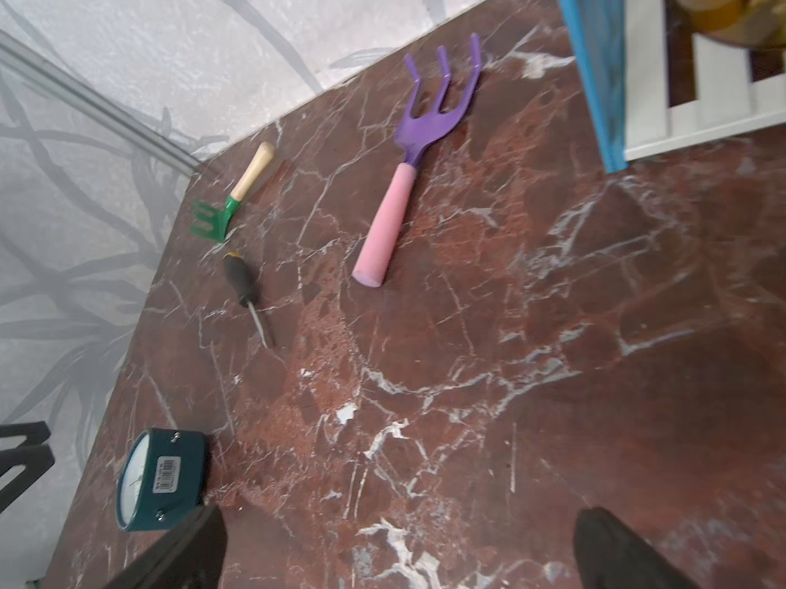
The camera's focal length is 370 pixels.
The approach-axis offset between the TCP and the alarm at <163, 480> is 0.182 metres.
Lining my fingers up with the alarm at <163, 480> takes a sideways move of 0.221 metres left.
